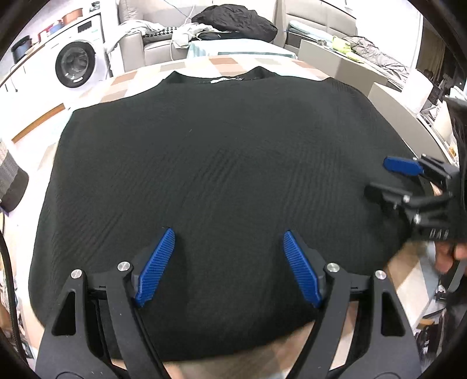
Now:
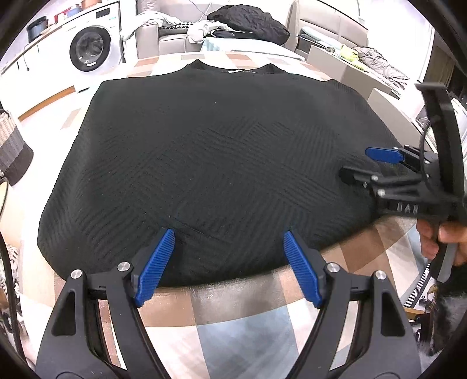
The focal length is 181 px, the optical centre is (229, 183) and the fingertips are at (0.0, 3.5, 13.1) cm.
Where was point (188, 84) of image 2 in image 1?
[164, 102]
